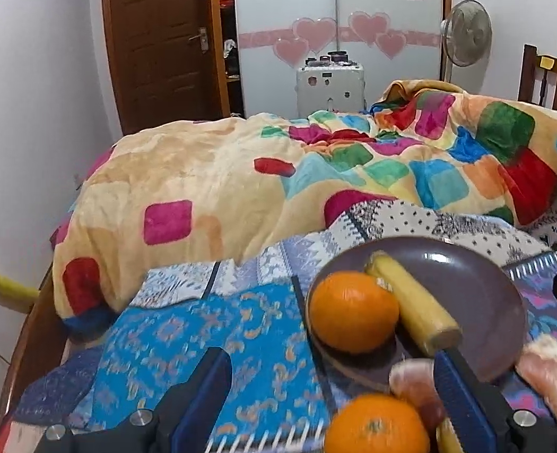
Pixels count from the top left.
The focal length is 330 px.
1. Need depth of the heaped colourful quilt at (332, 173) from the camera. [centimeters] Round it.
about 55 cm
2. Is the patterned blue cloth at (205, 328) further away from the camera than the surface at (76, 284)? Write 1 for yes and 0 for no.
0
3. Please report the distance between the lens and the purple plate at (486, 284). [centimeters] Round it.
about 26 cm
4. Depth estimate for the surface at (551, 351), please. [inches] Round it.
about 7 in
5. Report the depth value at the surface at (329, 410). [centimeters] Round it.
about 20 cm
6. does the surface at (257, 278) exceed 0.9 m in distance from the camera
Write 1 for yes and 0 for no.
0
